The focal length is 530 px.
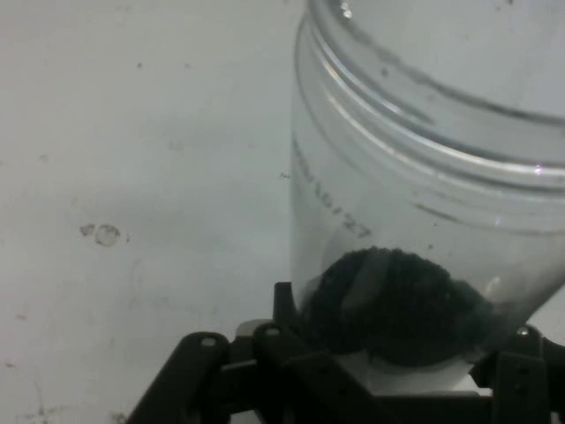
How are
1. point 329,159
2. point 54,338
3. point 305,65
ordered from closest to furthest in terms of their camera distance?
point 54,338, point 329,159, point 305,65

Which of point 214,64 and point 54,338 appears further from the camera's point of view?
point 214,64

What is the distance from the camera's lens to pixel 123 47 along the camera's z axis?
35.3 cm

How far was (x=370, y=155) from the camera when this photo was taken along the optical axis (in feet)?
0.982

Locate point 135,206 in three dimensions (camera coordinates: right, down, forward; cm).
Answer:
(-7.9, -0.3, 28.7)

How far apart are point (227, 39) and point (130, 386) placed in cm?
23.1

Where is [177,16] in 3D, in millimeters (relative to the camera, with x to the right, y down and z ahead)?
(-73, -135, 371)

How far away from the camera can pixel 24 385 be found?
23.6cm

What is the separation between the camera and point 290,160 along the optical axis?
306mm

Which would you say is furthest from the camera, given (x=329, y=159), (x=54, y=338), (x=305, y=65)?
(x=305, y=65)

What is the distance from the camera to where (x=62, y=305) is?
256mm

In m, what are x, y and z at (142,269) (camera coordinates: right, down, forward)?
(-0.070, 0.029, 0.267)

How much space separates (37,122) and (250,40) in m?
0.144

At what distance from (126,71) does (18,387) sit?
7.75 inches

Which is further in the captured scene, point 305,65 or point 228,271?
point 305,65

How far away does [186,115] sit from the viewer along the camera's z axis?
0.323m

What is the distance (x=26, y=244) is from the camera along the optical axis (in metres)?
0.273

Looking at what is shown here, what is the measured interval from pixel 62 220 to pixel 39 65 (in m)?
0.121

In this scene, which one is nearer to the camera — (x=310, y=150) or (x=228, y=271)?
(x=228, y=271)

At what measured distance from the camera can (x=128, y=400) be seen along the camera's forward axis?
234mm

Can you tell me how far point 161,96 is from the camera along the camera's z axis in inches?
13.01

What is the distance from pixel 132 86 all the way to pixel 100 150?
5.3 cm

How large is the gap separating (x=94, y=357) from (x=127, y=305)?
0.027m
